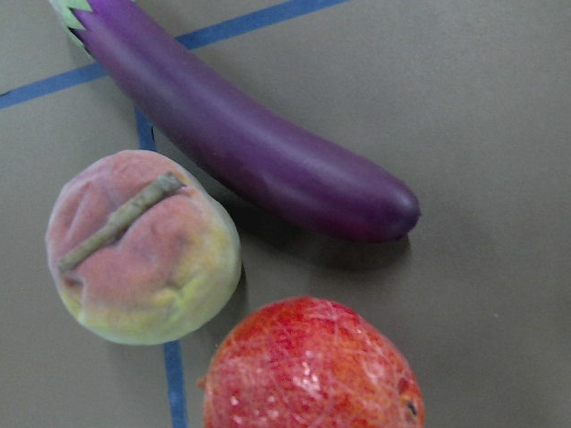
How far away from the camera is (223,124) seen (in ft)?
0.602

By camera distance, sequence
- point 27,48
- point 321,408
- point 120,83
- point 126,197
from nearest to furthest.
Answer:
point 321,408 → point 126,197 → point 120,83 → point 27,48

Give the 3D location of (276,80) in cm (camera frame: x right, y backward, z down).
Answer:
(-0.5, -21.8, -7.0)

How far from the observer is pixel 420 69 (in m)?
0.200

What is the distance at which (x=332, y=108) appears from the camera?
209 millimetres

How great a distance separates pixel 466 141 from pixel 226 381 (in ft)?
0.479

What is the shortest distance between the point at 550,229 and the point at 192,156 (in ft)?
0.538

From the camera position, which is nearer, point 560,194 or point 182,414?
point 560,194

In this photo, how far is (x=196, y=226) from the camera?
15.7cm

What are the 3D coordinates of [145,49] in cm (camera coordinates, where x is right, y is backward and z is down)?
(-6.6, -19.8, -7.8)

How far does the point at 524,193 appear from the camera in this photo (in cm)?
18.4

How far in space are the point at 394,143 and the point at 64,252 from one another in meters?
0.150

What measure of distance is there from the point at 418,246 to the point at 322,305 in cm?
6.6

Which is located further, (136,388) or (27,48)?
(27,48)

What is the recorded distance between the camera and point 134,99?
20.8 cm

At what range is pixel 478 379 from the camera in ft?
0.597

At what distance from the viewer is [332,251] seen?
20.3 cm

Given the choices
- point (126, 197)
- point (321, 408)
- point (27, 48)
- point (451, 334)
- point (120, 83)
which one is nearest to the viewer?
point (321, 408)

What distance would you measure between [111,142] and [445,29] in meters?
0.186

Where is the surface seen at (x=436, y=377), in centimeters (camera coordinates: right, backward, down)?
(6.8, -18.6, 7.3)

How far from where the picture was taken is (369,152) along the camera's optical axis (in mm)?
202

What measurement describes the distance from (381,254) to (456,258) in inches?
1.31
